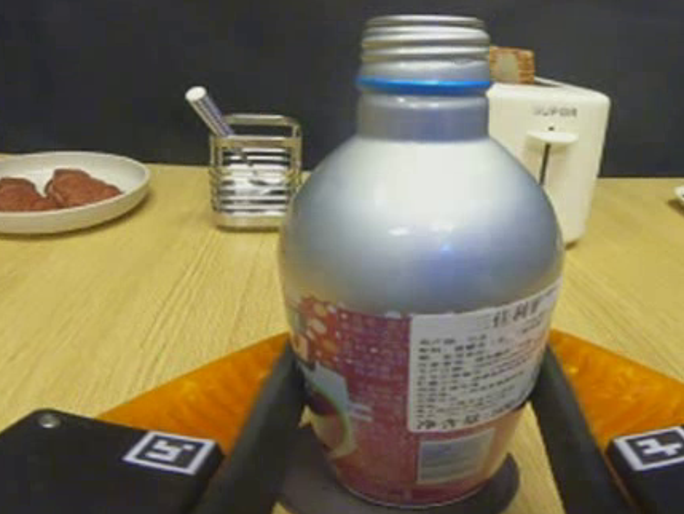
[INFO] distance from camera to pixel (136,292): 0.340 m
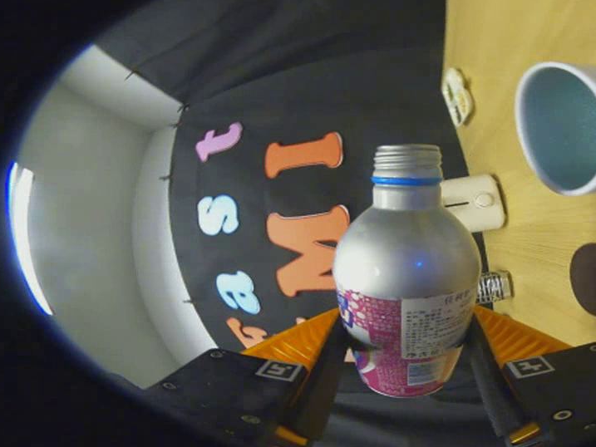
[INFO] distance from camera to pixel (186,109): 1.140 m
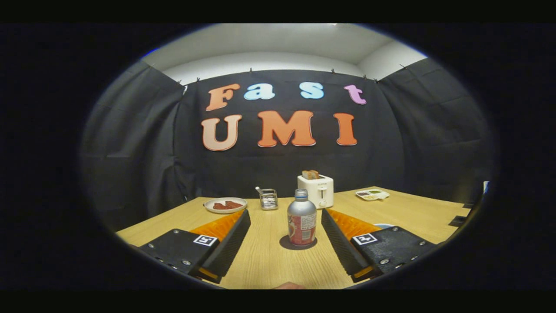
[INFO] distance from camera to the silver bottle at (301,221): 0.293 m
